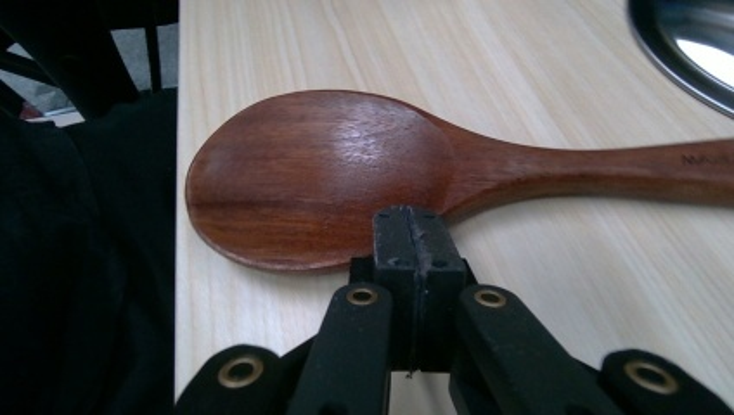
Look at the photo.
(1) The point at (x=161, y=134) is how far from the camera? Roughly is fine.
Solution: 273mm
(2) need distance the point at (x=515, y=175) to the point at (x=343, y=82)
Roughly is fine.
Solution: 86mm
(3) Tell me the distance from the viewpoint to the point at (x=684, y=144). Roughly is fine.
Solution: 114mm
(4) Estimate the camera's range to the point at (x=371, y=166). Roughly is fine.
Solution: 122mm
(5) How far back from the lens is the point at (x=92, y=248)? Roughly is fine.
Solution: 219mm
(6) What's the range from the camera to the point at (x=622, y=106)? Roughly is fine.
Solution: 140mm
